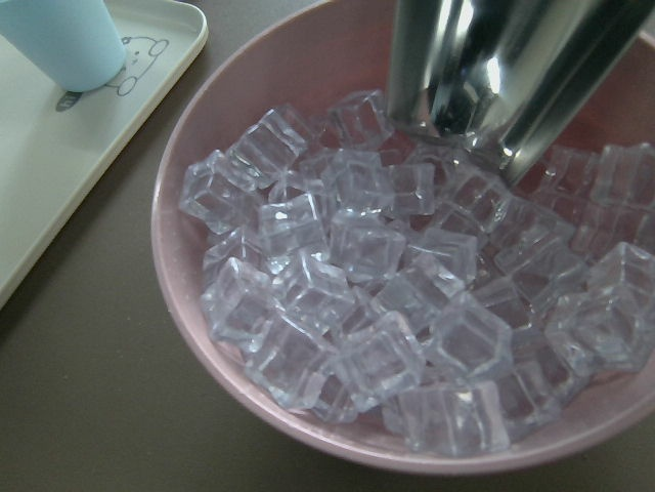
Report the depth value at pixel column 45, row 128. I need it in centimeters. It's about 34.6 cm away.
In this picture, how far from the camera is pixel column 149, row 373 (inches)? That's 9.8 in.
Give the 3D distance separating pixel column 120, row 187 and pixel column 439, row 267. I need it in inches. Around 8.6 in.
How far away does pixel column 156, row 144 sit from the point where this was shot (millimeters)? It's 322 mm away.
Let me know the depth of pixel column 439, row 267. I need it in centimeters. About 19.8 cm.
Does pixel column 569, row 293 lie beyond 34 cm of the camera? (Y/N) N.
